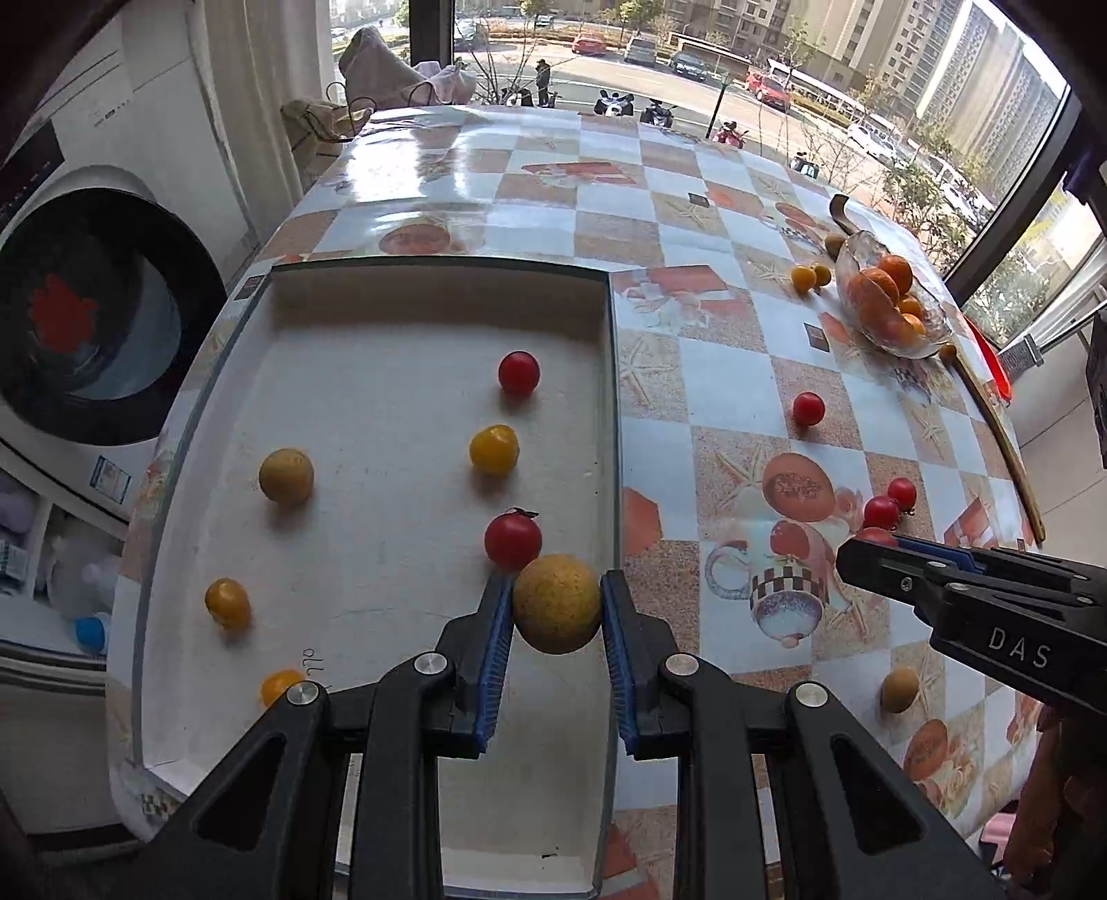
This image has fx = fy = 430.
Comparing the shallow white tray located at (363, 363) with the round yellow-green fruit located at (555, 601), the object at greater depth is the shallow white tray.
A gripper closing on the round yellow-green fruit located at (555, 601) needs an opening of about 2.3 centimetres.
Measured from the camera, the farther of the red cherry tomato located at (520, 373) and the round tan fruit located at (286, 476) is the red cherry tomato.
